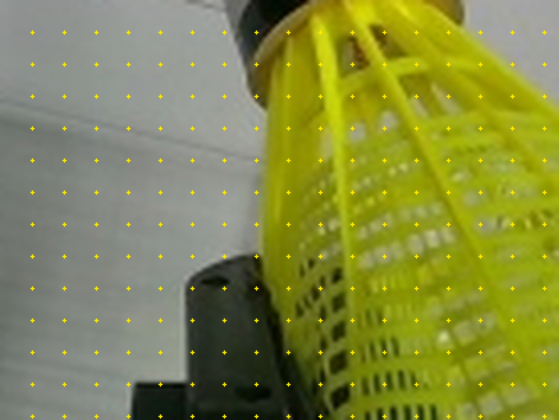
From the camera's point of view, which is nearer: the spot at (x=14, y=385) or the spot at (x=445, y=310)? the spot at (x=445, y=310)
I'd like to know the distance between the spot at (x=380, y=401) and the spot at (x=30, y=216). 15.3 cm
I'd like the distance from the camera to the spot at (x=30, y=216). 21.5 cm
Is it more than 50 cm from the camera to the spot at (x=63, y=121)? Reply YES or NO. NO
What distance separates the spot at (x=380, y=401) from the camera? 8.0 cm
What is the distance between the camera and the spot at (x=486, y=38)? 25.7 cm
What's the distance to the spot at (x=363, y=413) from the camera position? 8.0 cm
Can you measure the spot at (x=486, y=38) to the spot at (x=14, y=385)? 15.7 cm
